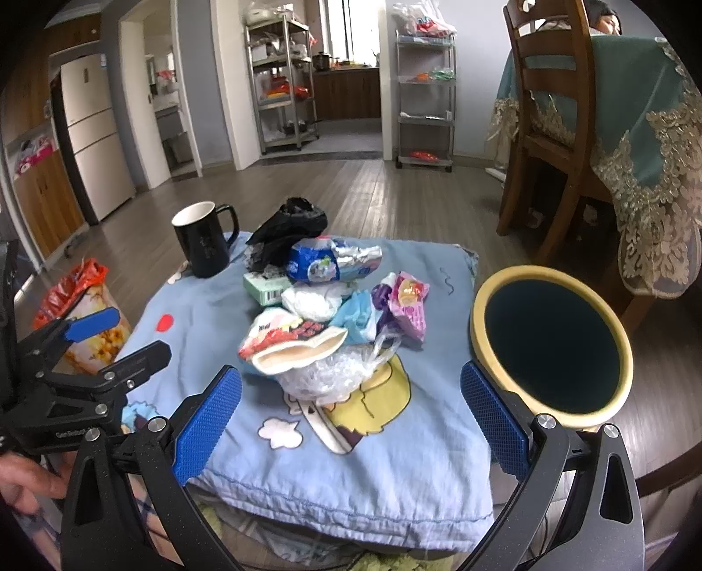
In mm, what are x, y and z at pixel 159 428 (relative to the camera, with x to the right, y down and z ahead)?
(-61, 44, 61)

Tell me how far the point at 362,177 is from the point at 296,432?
1385mm

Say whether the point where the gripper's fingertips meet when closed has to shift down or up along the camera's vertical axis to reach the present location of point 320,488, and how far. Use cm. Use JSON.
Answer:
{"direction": "down", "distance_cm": 13.8}

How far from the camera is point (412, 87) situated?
1244 mm

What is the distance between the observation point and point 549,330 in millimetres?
374

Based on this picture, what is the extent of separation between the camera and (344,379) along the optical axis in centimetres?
23.1

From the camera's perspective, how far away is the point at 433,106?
1.30 metres

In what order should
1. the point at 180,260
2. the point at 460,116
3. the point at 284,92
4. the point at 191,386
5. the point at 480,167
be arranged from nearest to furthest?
the point at 191,386
the point at 180,260
the point at 460,116
the point at 480,167
the point at 284,92

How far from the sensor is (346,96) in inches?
109.29

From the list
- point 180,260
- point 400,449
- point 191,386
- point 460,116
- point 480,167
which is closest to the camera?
point 400,449

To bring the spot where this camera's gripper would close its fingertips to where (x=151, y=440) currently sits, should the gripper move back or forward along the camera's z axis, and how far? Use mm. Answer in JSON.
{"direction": "back", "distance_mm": 74}

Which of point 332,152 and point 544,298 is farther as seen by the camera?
point 332,152

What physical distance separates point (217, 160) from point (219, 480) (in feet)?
7.45

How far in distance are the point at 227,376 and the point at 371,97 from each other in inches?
141.38

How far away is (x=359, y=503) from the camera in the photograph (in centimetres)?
17.9

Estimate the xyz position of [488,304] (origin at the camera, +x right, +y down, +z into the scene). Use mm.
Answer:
(179, 19, 322)

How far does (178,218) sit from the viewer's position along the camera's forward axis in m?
0.38

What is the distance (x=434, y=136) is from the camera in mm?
1397

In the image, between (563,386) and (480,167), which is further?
(480,167)

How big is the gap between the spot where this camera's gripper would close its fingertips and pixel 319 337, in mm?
113

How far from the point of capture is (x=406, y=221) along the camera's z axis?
100.4cm

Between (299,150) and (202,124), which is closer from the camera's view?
(202,124)

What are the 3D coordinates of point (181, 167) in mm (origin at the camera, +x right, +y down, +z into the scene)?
(-2001, -1439, 2472)

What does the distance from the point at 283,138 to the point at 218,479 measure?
8.362ft

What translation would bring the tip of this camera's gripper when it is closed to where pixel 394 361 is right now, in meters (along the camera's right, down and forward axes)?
(0.046, 0.042, 0.156)

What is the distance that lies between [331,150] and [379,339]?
2.03 meters

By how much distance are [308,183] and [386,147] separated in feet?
2.03
